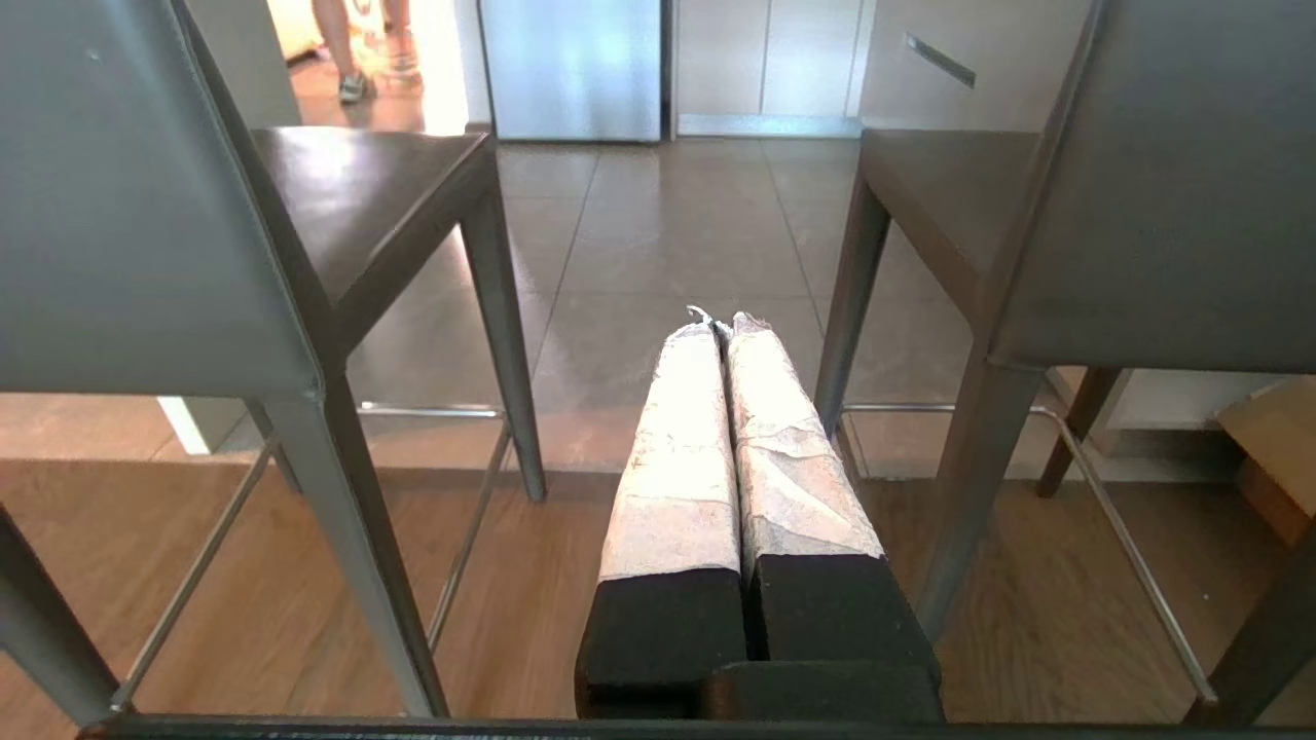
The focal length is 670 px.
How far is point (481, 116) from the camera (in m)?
2.42
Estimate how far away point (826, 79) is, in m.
2.39
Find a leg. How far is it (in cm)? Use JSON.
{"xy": [43, 635], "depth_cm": 58.9}
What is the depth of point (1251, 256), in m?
0.39
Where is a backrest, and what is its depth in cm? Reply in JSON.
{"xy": [157, 279], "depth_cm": 30.1}
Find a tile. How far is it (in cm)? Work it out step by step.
Position in the image: (660, 245)
Opposite edges: (575, 242), (792, 246)
Size in the image = sqrt((792 - 575)^2 + (246 - 242)^2) = 217 px
Real size ≈ 57.2 cm
Distance from the camera = focal length * real size / size in the image = 670 * 57.2 / 217 = 176.6 cm
